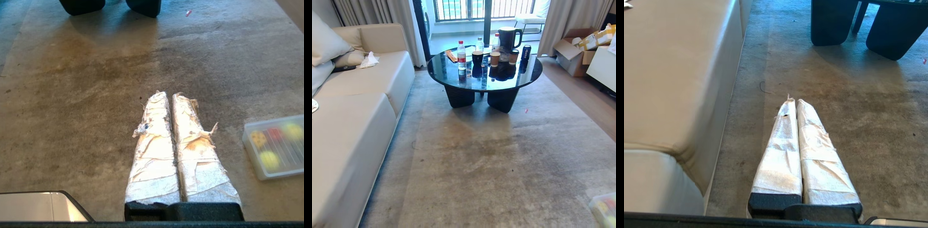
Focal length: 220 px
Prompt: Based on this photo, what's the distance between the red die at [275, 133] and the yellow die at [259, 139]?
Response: 6.1 centimeters

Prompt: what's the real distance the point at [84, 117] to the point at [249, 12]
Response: 106.1 centimeters

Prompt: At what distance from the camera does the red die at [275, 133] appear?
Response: 71.6 centimeters

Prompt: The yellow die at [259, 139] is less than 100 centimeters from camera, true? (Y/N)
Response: Y

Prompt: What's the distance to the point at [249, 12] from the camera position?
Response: 119.4 centimeters

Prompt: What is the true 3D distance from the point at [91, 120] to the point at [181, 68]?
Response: 46.9 centimeters

